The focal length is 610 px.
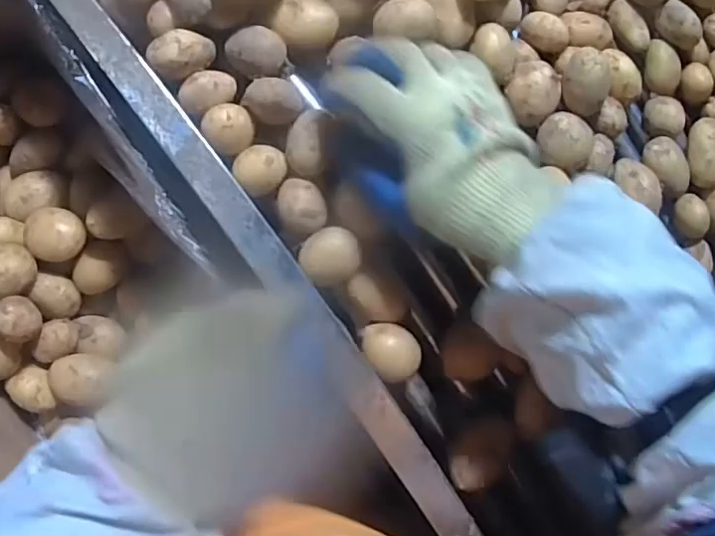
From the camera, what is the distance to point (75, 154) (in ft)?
1.673

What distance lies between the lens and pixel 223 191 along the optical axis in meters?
0.378

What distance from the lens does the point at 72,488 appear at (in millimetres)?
268

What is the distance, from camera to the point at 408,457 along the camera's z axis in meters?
0.399

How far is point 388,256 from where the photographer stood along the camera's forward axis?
0.454 m

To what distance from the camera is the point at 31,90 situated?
1.589 ft

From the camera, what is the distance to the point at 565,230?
11.98 inches

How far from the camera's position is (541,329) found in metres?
0.327
